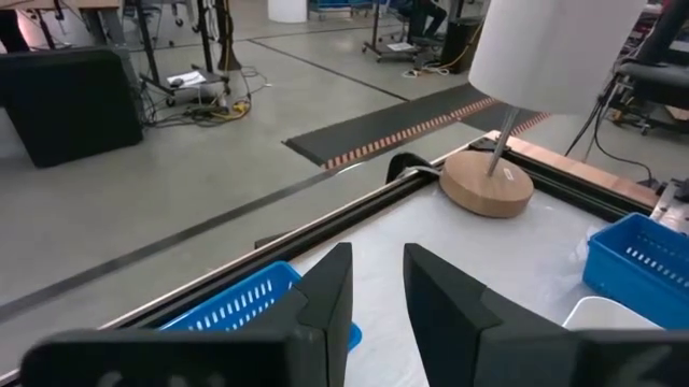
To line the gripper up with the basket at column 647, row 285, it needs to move 0.299 meters to the right.
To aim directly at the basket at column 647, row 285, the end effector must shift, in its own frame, down.
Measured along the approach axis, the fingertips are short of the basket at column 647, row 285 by 0.208 meters.
